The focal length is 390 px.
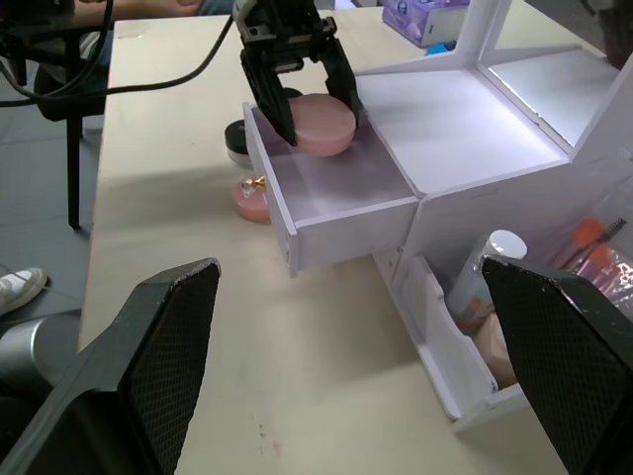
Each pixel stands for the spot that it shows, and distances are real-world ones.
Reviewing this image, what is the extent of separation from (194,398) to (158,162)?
400 millimetres

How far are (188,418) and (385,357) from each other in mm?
244

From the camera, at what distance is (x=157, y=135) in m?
0.465

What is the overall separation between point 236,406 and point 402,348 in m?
0.131

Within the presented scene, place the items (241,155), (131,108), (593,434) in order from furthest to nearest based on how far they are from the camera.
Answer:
1. (131,108)
2. (241,155)
3. (593,434)

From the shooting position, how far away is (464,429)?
0.884 feet

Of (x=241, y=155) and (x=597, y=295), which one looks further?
(x=241, y=155)

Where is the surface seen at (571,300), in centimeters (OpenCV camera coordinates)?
(4.6, 1.2, 7.0)

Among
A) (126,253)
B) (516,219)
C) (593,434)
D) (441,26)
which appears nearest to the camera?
(593,434)

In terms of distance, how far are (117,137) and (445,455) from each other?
0.463 meters

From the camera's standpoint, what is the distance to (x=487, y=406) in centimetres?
22.1

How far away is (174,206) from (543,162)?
0.327 m

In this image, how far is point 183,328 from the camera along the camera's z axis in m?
0.076

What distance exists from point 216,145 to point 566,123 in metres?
0.349

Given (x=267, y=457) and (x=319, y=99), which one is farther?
(x=319, y=99)

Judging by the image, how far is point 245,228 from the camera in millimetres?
377

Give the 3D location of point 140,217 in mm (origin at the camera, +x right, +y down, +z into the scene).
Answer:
(-174, -17, 382)

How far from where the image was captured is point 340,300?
1.086 feet

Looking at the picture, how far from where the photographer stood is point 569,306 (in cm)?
7.0

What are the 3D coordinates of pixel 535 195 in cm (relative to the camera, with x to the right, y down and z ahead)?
(15.4, -2.7, 27.4)

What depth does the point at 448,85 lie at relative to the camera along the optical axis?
0.343 m

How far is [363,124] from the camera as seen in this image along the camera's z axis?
0.329m
